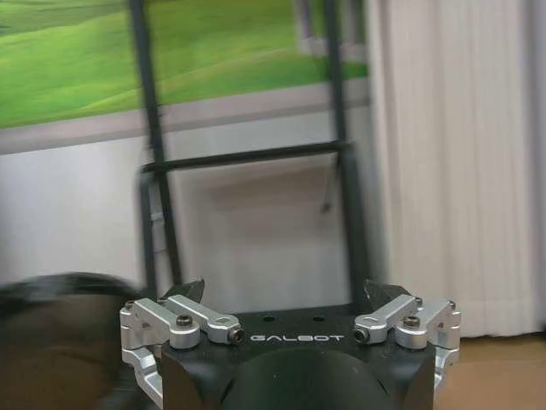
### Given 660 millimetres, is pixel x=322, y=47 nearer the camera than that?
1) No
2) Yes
1)

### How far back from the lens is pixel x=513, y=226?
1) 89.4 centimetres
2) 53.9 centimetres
1)

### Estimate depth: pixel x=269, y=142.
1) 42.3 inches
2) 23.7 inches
1)

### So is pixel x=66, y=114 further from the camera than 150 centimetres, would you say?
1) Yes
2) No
2)

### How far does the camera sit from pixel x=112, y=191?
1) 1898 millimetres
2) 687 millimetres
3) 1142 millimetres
3)

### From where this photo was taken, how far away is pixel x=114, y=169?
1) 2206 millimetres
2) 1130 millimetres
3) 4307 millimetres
2)

